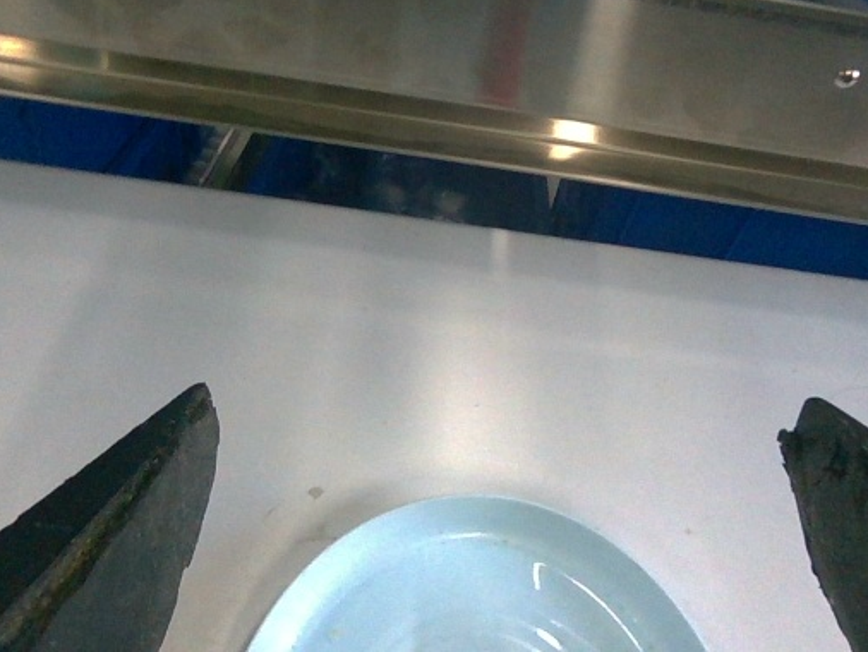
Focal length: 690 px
tool-frame up/down offset to the blue plate at <472, 584>: Down: 0.18 meters.
the blue plate at <472, 584> depth along approach from fingertips: 0.10 meters.
